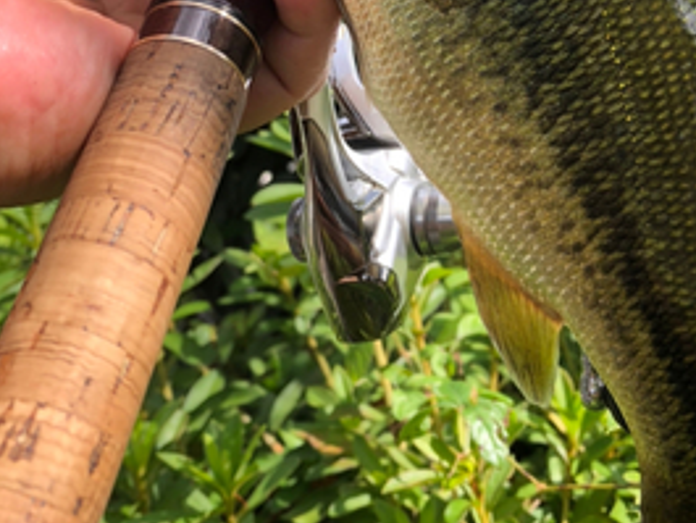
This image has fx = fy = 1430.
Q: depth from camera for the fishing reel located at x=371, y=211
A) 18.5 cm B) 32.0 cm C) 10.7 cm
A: B)
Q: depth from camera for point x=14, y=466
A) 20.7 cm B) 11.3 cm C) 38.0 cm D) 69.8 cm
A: A)
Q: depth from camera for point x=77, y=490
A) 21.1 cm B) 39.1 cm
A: A)
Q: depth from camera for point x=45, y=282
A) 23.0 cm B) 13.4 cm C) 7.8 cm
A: A)
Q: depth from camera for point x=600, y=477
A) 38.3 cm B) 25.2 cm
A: A)
